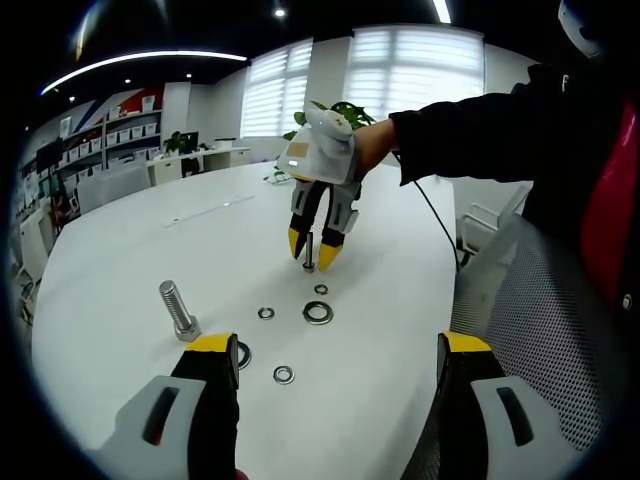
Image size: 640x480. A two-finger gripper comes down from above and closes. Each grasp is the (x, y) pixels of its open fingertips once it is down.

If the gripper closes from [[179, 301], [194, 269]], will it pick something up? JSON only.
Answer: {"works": false, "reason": "finger_hits_object"}

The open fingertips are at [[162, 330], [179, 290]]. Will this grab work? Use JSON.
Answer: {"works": true}

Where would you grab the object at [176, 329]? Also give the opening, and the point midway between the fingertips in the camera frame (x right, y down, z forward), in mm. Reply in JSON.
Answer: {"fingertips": [[174, 332], [179, 289]], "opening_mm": 63, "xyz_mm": [-156, 65, 164]}

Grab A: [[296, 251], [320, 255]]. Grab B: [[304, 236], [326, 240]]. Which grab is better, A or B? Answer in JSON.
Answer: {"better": "A", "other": "misses"}

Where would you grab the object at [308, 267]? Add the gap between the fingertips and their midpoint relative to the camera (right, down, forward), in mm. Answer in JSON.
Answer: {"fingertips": [[298, 249], [319, 255]], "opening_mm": 33, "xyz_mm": [-31, 12, 299]}

